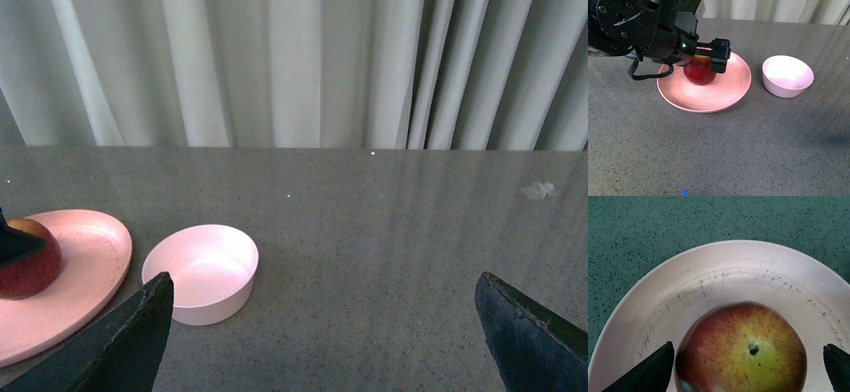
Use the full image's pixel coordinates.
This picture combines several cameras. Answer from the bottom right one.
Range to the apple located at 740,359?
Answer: 85 millimeters
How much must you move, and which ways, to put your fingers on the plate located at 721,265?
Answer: Left 17 millimeters, then up 19 millimeters, then forward 91 millimeters
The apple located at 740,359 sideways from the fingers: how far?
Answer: Left 4 millimeters
